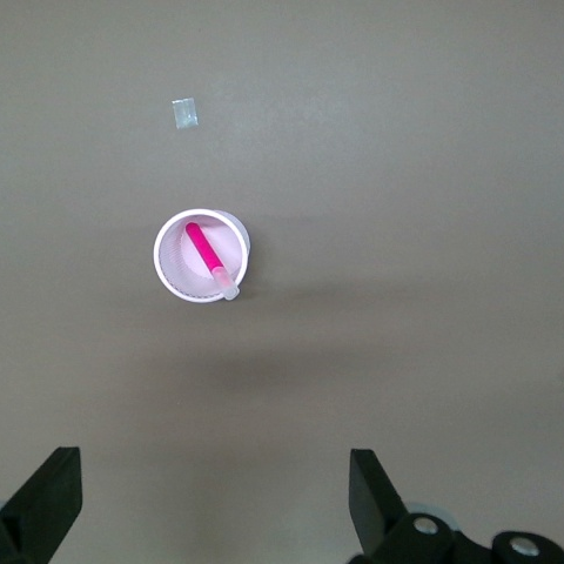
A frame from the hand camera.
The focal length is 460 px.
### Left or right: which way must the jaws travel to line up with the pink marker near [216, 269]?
left

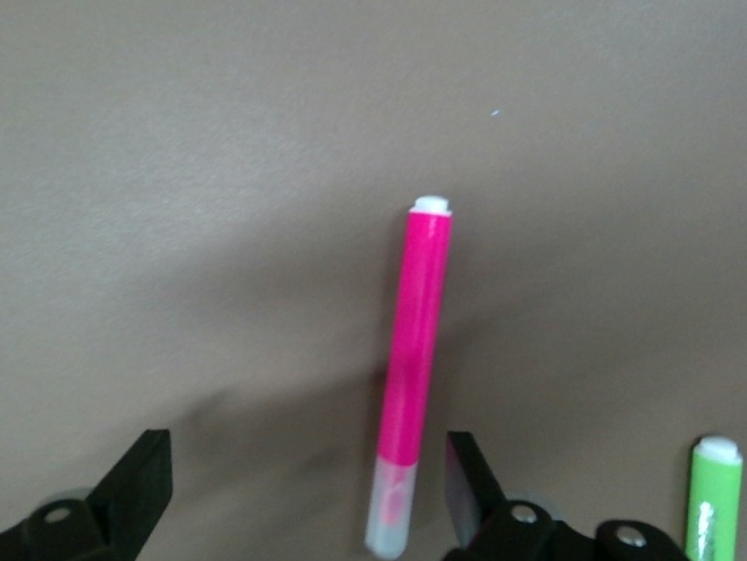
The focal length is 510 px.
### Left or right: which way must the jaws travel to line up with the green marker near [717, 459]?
right

